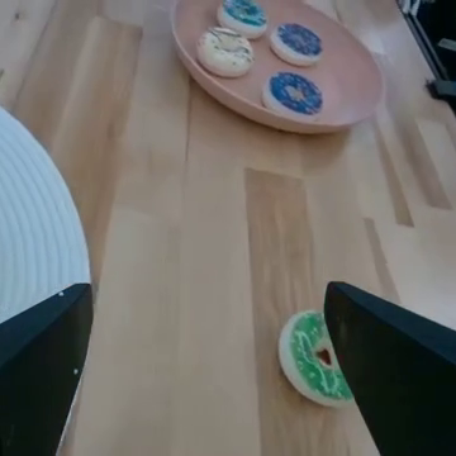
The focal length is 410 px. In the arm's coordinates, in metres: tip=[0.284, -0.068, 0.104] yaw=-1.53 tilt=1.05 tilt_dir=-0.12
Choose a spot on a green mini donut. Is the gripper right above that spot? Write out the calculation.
Green mini donut: at (308, 361)
Where the gripper would land: (140, 410)
Error right in the image ≈ 0.079 m
Error up in the image ≈ 0.023 m
Image right, in the arm's axes = (cos(yaw), sin(yaw)) = (cos(-1.53), sin(-1.53)) = (0.041, -0.999)
Image up, in the arm's axes = (-sin(yaw), cos(yaw)) = (0.999, 0.041)
Move = error right · image right + error up · image up = 0.079 · (0.041, -0.999) + 0.023 · (0.999, 0.041) = (0.026, -0.078) m
Target = tip + move = (0.284, -0.068) + (0.026, -0.078) = (0.310, -0.146) m
Distance to move = √(0.026² + (-0.078)²) = 0.082 m
Lined up (within 0.02 m)? 0.082 ≥ 0.02, so no
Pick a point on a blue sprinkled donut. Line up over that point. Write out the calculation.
Blue sprinkled donut: at (294, 90)
Where the gripper would land: (140, 410)
Error right in the image ≈ 0.104 m
Error up in the image ≈ 0.236 m
Image right, in the arm's axes = (cos(yaw), sin(yaw)) = (cos(-1.53), sin(-1.53)) = (0.041, -0.999)
Image up, in the arm's axes = (-sin(yaw), cos(yaw)) = (0.999, 0.041)
Move = error right · image right + error up · image up = 0.104 · (0.041, -0.999) + 0.236 · (0.999, 0.041) = (0.240, -0.094) m
Target = tip + move = (0.284, -0.068) + (0.240, -0.094) = (0.524, -0.162) m
Distance to move = √(0.240² + (-0.094)²) = 0.258 m
Lined up before moving (within 0.02 m)? 0.258 ≥ 0.02, so no
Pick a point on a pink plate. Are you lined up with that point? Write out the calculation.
Pink plate: at (345, 75)
Where the gripper would land: (140, 410)
Error right in the image ≈ 0.168 m
Error up in the image ≈ 0.293 m
Image right, in the arm's axes = (cos(yaw), sin(yaw)) = (cos(-1.53), sin(-1.53)) = (0.041, -0.999)
Image up, in the arm's axes = (-sin(yaw), cos(yaw)) = (0.999, 0.041)
Move = error right · image right + error up · image up = 0.168 · (0.041, -0.999) + 0.293 · (0.999, 0.041) = (0.300, -0.156) m
Target = tip + move = (0.284, -0.068) + (0.300, -0.156) = (0.584, -0.224) m
Distance to move = √(0.300² + (-0.156)²) = 0.338 m
Lined up (within 0.02 m)? 0.338 ≥ 0.02, so no
